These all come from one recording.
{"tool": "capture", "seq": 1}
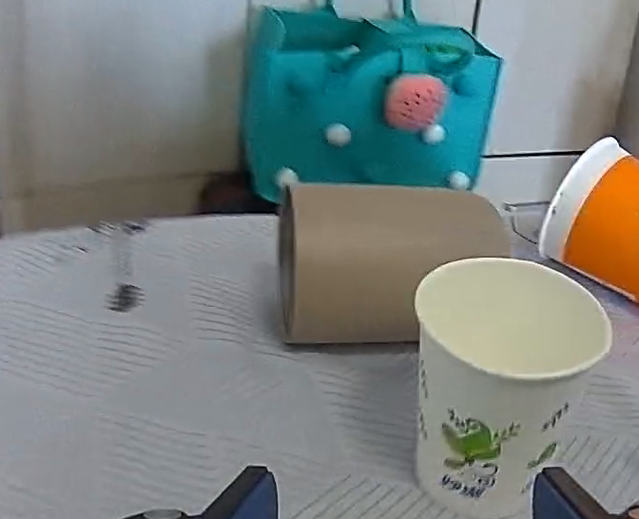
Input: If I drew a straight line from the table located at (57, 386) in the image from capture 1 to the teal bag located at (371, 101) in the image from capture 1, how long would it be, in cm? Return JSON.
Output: {"result_cm": 58.5}
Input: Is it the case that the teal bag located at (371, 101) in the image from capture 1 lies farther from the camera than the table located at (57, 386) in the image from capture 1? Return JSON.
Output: {"result": true}
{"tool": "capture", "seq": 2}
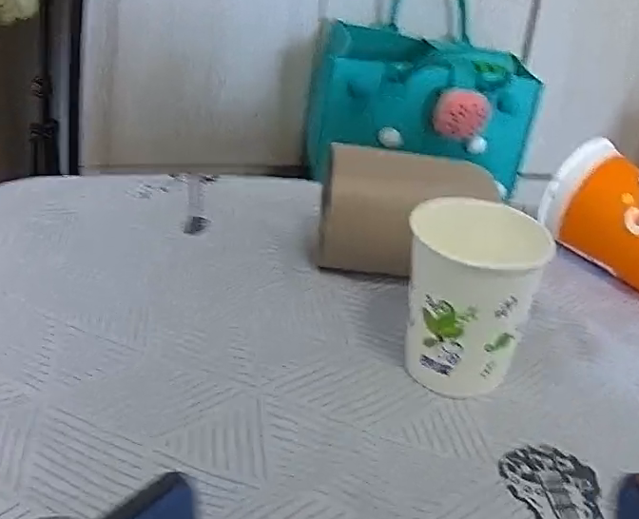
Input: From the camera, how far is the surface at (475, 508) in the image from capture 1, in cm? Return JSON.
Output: {"result_cm": 24.9}
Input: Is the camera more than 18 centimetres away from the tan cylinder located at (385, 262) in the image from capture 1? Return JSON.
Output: {"result": true}
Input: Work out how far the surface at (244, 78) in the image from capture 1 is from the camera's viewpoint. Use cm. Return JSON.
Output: {"result_cm": 94.5}
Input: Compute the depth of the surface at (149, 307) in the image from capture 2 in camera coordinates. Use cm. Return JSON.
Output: {"result_cm": 37.6}
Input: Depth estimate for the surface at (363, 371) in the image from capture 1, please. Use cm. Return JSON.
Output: {"result_cm": 32.9}
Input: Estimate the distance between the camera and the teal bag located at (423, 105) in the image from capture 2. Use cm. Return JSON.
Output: {"result_cm": 89.3}
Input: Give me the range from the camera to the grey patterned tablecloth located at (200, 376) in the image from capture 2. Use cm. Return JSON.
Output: {"result_cm": 32.9}
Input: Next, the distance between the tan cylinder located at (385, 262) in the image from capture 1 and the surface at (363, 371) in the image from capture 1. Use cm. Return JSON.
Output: {"result_cm": 5.3}
